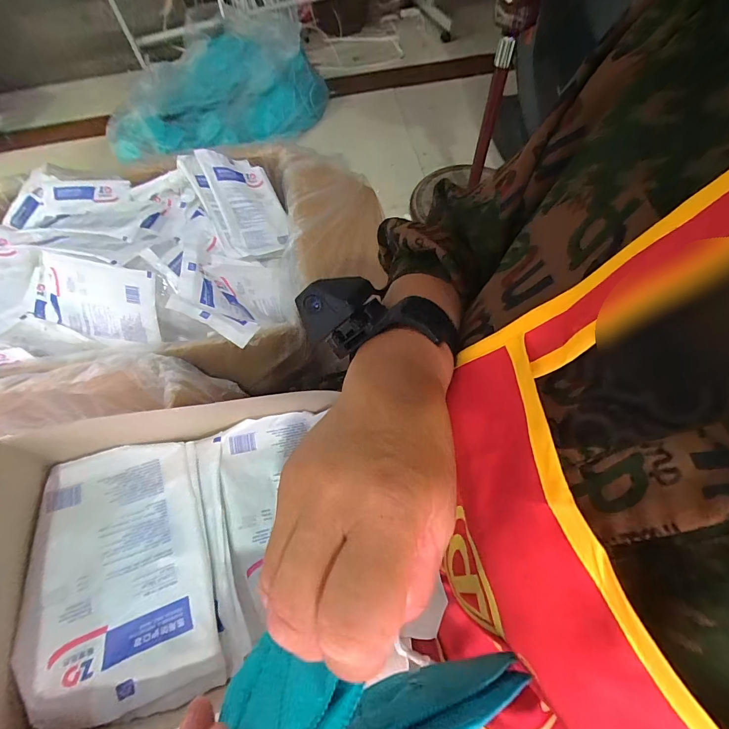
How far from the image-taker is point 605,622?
5.19 inches

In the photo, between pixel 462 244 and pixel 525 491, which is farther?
pixel 462 244

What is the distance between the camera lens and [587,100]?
18.8 cm

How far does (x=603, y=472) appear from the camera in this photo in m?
0.151

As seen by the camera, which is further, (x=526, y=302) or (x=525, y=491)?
(x=526, y=302)

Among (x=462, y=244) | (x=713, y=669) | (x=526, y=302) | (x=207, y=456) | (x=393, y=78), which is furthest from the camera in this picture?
(x=393, y=78)

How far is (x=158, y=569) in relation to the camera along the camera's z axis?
298 millimetres

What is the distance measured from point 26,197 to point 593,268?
0.895m

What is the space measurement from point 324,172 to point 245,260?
0.870ft

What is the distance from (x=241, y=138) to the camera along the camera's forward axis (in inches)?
74.37

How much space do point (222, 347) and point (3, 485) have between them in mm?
273

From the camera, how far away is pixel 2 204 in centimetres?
72.0

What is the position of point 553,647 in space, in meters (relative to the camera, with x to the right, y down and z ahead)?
(0.077, 0.116, 0.153)

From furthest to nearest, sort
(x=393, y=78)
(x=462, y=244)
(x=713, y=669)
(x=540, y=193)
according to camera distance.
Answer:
(x=393, y=78), (x=462, y=244), (x=540, y=193), (x=713, y=669)

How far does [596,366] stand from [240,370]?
505 mm

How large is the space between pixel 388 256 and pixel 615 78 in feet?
0.560

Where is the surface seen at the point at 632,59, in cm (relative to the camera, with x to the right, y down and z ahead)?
(12.2, -13.8, 16.8)

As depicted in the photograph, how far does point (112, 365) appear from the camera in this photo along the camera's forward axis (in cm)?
48.9

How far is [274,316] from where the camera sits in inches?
23.74

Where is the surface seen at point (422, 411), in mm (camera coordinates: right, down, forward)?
(27, 22, 169)

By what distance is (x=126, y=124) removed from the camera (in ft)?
5.470

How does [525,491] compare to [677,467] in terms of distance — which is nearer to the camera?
[677,467]

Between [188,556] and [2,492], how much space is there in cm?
14.8
